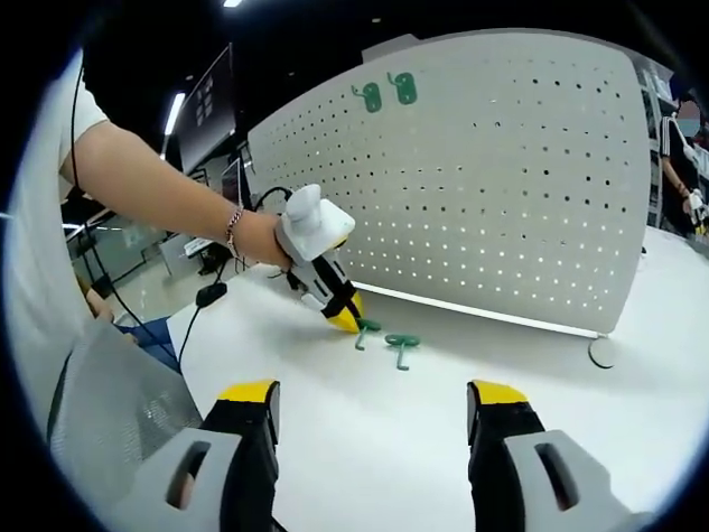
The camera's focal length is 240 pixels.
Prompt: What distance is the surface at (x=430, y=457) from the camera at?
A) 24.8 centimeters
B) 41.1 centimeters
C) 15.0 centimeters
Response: C)

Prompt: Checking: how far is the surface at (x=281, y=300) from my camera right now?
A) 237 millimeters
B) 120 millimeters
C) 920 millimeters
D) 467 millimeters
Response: D)

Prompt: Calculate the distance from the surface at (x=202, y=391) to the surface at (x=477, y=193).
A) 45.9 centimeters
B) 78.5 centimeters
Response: A)

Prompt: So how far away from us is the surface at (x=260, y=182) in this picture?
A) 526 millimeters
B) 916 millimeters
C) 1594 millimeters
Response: A)

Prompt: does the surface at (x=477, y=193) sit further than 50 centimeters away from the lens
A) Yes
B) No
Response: B)

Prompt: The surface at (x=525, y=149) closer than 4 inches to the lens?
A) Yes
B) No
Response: B)

